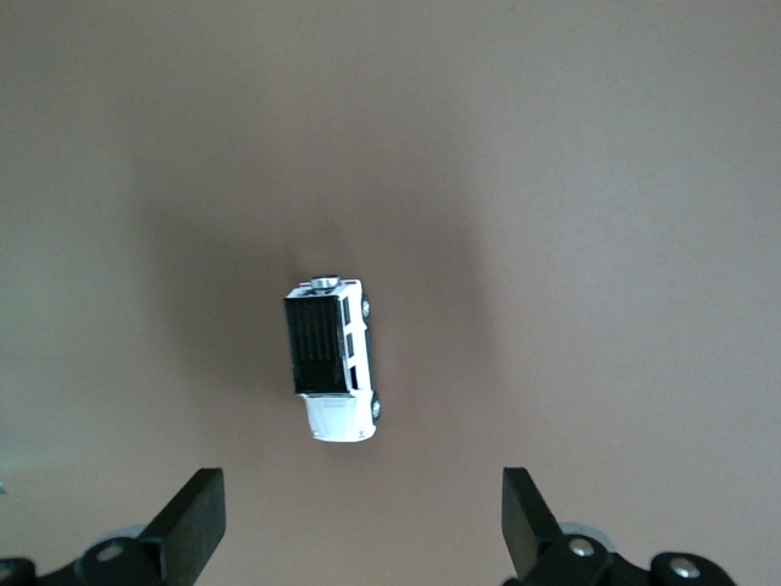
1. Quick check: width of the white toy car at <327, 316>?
5.7 cm
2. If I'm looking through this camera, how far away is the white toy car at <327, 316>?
32.5 cm
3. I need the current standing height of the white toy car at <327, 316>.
4.9 cm
